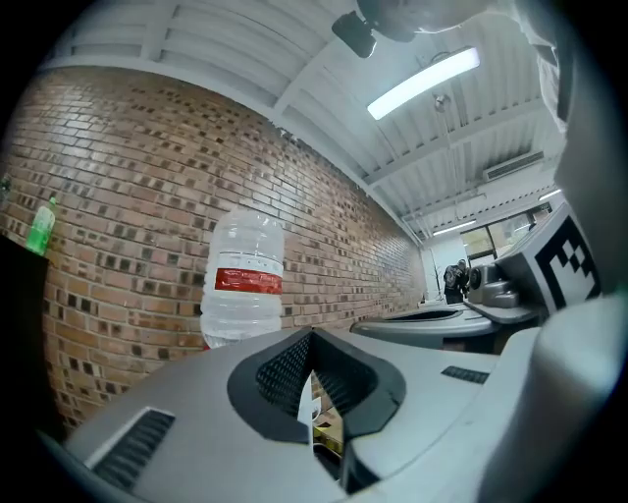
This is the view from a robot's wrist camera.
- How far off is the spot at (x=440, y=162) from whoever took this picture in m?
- 1.75 metres
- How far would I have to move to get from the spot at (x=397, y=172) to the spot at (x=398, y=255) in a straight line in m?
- 1.30 metres
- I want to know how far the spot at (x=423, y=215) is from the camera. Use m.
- 2.76 metres
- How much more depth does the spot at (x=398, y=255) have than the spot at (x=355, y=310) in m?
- 1.13 metres
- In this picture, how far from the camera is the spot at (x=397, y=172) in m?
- 1.88 metres
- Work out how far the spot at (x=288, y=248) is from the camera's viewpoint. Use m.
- 0.83 metres
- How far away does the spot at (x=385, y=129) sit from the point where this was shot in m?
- 1.43 metres
